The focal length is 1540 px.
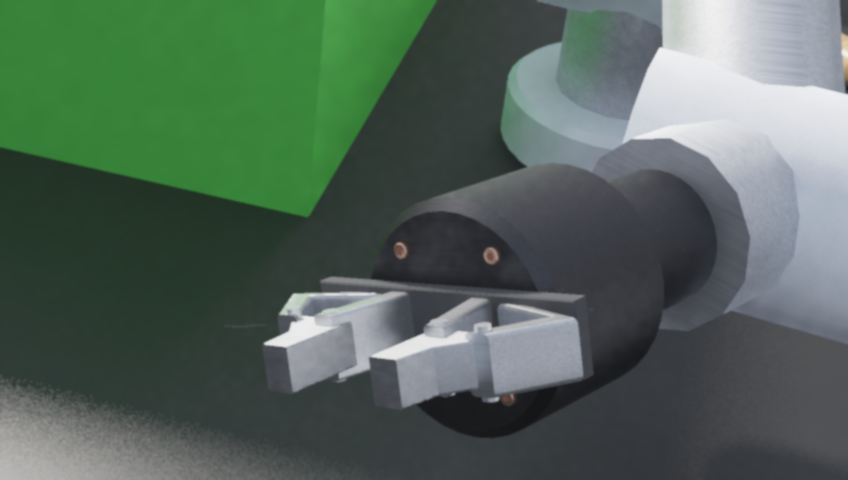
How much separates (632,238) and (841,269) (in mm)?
116

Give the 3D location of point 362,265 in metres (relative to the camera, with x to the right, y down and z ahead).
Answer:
(-0.028, 0.012, 0.706)

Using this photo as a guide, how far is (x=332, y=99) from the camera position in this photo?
72.9 cm

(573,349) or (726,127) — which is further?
(726,127)

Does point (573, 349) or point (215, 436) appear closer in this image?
point (573, 349)

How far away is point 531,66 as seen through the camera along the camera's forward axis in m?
0.81

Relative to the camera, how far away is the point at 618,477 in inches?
23.79

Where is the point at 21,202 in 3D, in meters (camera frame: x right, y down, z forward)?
(-0.187, -0.017, 0.719)

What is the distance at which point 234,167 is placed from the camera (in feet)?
2.39

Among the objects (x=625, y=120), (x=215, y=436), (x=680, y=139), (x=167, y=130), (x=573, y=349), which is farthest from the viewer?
(x=625, y=120)

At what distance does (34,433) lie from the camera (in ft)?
1.93

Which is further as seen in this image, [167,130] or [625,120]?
[625,120]

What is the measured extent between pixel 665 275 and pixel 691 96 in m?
0.09

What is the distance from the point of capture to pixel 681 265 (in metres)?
0.50

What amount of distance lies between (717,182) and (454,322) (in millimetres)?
142

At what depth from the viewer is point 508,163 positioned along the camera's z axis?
79.7cm

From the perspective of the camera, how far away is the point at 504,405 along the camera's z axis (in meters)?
0.45

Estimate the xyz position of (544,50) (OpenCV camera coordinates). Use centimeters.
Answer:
(6.5, -10.2, 83.2)

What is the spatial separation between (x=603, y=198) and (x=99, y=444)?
0.23 metres

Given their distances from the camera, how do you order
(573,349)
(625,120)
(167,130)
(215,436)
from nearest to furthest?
1. (573,349)
2. (215,436)
3. (167,130)
4. (625,120)

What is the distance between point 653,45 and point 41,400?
33.9 cm

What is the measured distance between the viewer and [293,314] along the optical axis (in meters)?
0.45

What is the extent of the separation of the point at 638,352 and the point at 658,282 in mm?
23
